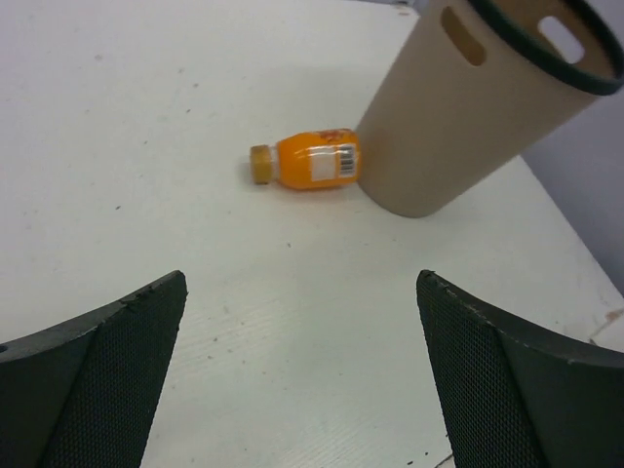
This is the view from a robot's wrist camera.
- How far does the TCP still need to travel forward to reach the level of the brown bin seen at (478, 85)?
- 22.8 cm
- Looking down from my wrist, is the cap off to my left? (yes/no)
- yes
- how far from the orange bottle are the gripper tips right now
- 27.7 cm
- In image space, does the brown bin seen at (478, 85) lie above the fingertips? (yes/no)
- yes
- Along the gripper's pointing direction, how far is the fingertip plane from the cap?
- 25.7 cm
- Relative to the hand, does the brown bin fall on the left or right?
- right
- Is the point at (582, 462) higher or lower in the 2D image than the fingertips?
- lower
